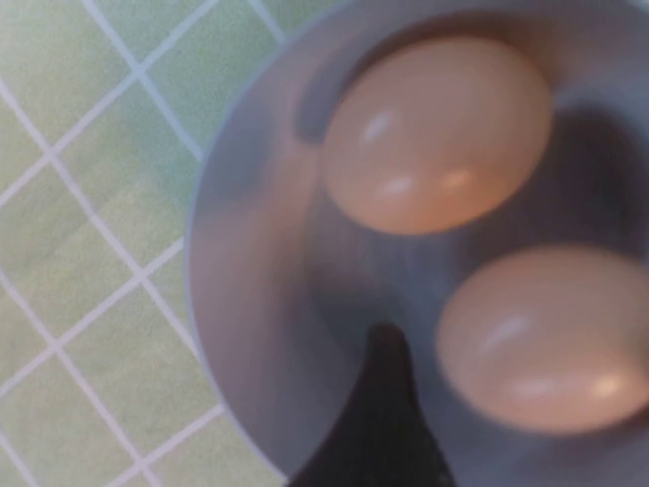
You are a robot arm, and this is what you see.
Q1. Tell me the distance from the viewpoint to the spot at pixel x=294, y=103. Round it.
A1. 0.15 m.

Q2. Using depth, how far is the spot at pixel x=136, y=465 from the spot at pixel x=389, y=209? Round it.
A2. 0.13 m.

Q3. What's the z-distance of the spot at pixel x=136, y=465 from the camera? Round it.
A3. 0.21 m.

Q4. How far is the spot at pixel x=389, y=209 from me, looking through this camera? Round it.
A4. 0.14 m.

Q5. Compute the depth of the spot at pixel x=644, y=352 in camera coordinates. Round it.
A5. 0.11 m.

Q6. What's the camera's distance to the spot at pixel x=598, y=139? Round it.
A6. 0.16 m.

